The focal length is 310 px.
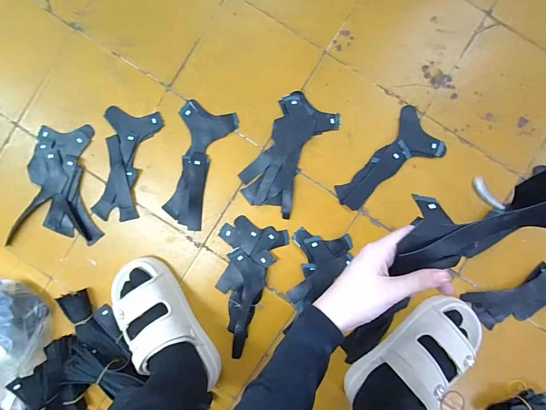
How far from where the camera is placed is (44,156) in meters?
0.540

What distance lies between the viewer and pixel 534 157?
0.525 metres

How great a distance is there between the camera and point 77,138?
54.1 cm

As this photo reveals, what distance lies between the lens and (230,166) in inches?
21.38

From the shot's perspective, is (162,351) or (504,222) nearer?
(504,222)

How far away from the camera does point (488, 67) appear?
0.524 meters

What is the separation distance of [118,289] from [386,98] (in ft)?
1.824

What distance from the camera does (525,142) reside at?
52.4 cm

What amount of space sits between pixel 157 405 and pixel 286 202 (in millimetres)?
341

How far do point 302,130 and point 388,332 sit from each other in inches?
15.01

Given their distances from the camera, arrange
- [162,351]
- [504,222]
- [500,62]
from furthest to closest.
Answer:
[500,62] → [162,351] → [504,222]

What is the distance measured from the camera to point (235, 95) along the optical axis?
1.758 feet

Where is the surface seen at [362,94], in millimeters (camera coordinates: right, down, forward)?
(154, -190, 530)

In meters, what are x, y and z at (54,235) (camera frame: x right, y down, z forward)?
(-0.389, 0.054, 0.549)

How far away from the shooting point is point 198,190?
1.777 feet

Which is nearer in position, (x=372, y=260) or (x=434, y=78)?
(x=372, y=260)

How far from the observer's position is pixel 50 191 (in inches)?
21.14

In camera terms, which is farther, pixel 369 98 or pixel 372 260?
pixel 369 98

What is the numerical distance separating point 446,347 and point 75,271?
0.631 meters

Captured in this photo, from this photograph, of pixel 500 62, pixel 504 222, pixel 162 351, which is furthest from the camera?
pixel 500 62

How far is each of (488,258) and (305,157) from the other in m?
0.361

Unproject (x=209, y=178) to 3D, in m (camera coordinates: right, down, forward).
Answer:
(-0.111, -0.046, 0.543)

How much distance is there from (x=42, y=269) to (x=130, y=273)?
0.181m
